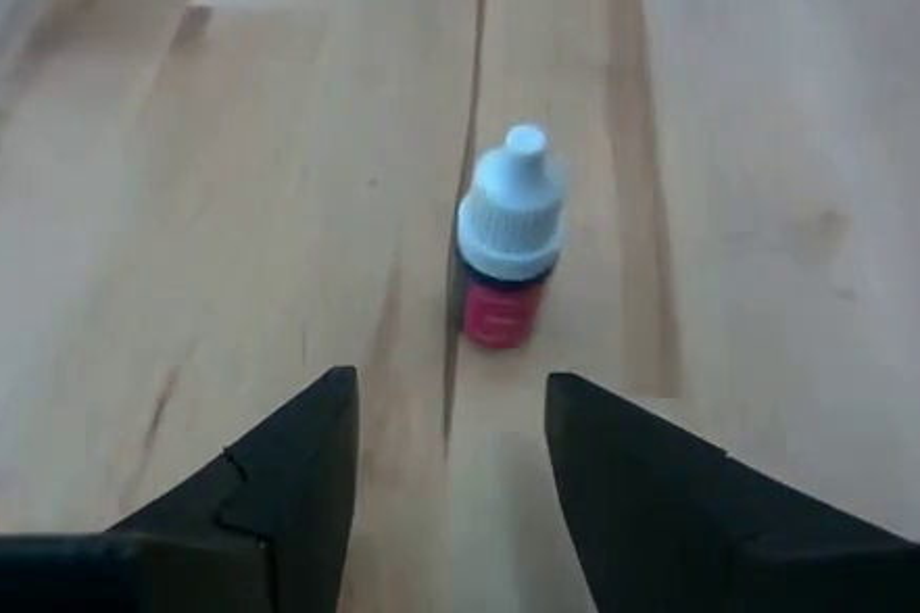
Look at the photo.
How far must the end effector move forward until its tips are level with the small red bottle at x=512, y=240 in cm?
0.8 centimeters
The small red bottle at x=512, y=240 sideways from the fingers: how far in cm?
Right 0.9 centimeters
In the tool frame, what's the up-or-down component of the offset to the small red bottle at x=512, y=240 from the tool axis?
Options: up 2.4 centimeters | down 2.4 centimeters
up 2.4 centimeters
